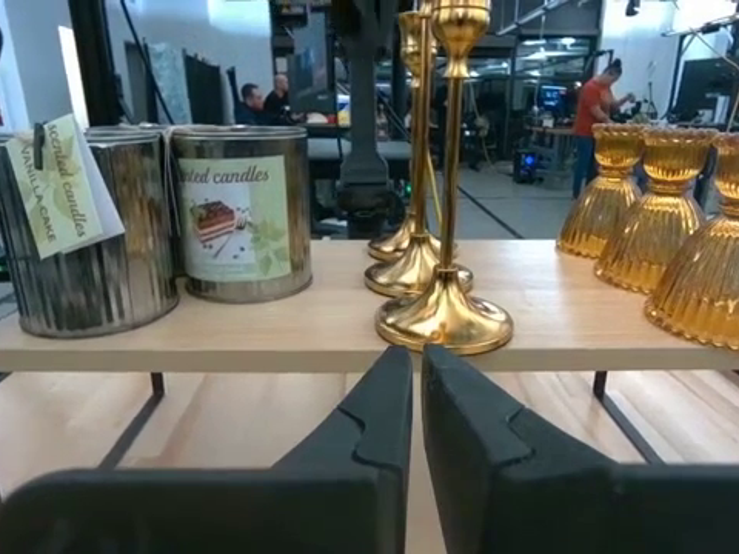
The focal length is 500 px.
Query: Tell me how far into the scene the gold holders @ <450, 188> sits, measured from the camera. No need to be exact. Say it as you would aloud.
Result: twenty-three centimetres
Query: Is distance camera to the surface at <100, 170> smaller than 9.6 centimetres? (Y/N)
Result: N
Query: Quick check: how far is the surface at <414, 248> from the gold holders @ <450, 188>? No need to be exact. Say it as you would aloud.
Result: eight centimetres
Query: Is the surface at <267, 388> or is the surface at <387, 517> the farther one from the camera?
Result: the surface at <267, 388>
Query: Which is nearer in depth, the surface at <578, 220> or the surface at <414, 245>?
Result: the surface at <414, 245>
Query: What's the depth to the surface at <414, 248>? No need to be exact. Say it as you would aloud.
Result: thirty centimetres
